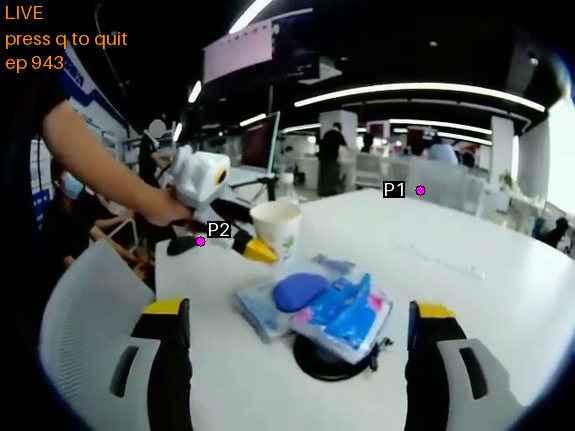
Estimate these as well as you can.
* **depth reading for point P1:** 108.4 cm.
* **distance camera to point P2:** 51.7 cm.
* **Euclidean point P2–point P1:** 128.7 cm.
